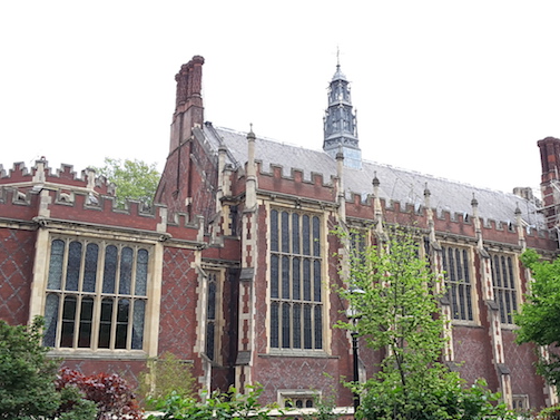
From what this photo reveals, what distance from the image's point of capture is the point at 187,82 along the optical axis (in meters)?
30.3

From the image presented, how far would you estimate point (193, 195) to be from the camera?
28063 millimetres

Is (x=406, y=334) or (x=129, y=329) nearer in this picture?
(x=406, y=334)

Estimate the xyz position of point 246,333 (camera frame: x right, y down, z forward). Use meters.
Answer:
(-1.14, 4.27, 22.17)

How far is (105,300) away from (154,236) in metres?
2.47

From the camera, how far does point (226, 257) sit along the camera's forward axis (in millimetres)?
23755

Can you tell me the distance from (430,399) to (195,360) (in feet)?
40.3

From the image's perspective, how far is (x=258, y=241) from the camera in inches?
925

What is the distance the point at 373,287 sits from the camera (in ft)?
30.7

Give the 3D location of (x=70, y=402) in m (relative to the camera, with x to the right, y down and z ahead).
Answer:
(-2.65, 2.45, 8.34)

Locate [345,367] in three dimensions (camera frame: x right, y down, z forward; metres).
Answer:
(2.47, 5.88, 23.77)

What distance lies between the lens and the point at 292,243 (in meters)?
24.4

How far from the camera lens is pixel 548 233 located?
109ft

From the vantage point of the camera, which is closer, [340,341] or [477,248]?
[340,341]

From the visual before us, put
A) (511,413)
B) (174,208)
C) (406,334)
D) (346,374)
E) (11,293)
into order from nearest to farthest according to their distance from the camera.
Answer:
(406,334) < (511,413) < (11,293) < (346,374) < (174,208)

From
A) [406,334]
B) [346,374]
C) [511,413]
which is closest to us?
[406,334]

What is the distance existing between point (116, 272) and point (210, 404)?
12.3m

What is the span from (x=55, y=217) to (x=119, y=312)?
136 inches

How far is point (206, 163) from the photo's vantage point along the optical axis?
90.5ft

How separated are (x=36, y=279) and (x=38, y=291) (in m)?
0.36

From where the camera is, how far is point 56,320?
18.9 metres

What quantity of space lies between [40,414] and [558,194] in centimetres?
3410

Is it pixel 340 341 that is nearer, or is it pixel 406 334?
pixel 406 334
